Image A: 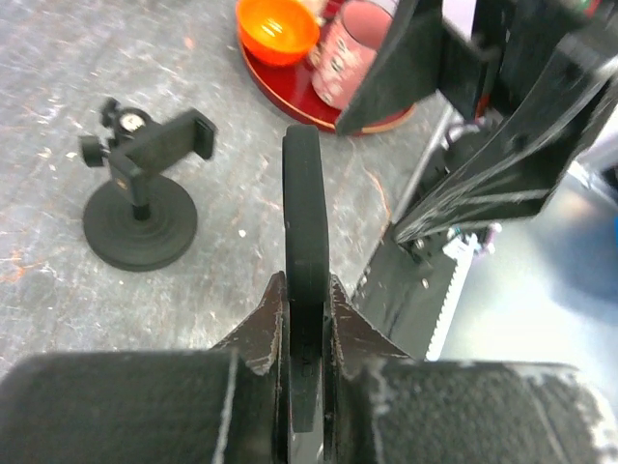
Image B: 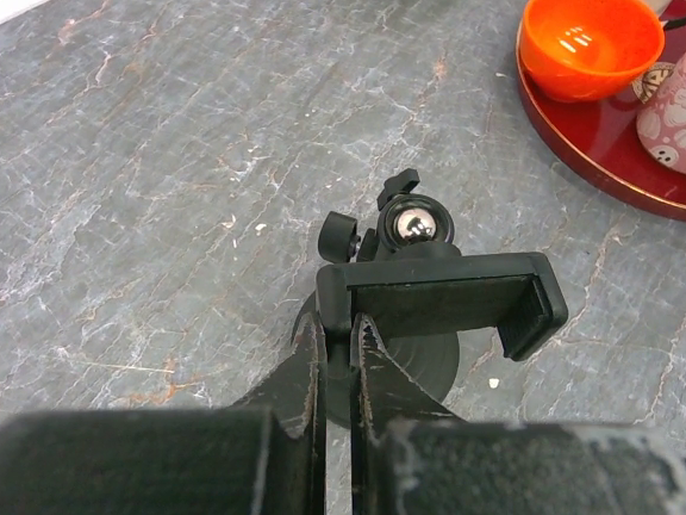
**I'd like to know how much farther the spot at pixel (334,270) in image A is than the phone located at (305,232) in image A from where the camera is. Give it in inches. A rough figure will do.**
about 14 in

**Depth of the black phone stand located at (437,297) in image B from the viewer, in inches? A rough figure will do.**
about 6 in

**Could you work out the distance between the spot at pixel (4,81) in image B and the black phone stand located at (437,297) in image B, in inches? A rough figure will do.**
about 19 in

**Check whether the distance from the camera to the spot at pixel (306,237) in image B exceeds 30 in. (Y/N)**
N

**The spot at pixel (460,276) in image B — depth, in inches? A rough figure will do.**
about 5 in

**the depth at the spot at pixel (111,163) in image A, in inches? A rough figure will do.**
about 9 in

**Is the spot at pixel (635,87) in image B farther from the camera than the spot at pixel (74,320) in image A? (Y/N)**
Y

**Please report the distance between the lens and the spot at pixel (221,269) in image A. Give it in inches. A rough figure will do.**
about 16 in

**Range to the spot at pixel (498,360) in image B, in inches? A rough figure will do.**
about 12 in

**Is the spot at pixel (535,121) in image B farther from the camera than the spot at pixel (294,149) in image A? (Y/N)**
Y

